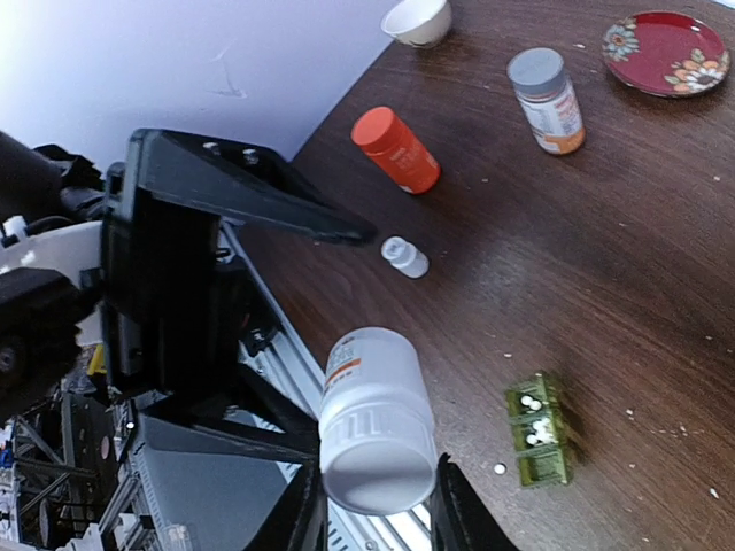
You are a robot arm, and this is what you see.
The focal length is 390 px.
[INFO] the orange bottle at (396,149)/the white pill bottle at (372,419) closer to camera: the white pill bottle
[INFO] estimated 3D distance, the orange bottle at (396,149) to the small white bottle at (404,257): 0.11 m
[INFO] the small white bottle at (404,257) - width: 0.03 m
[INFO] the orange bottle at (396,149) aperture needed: 0.05 m
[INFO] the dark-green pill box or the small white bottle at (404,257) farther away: the small white bottle
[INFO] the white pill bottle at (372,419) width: 0.03 m
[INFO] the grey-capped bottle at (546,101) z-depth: 0.30 m
